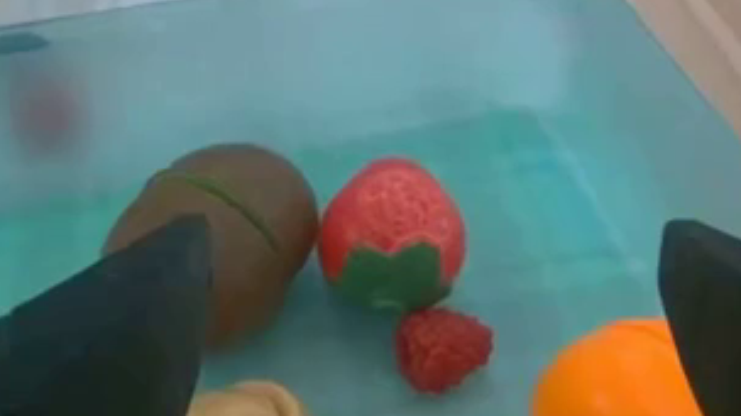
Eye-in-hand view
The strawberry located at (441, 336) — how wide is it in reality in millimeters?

26 mm.

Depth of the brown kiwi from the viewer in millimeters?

220 mm.

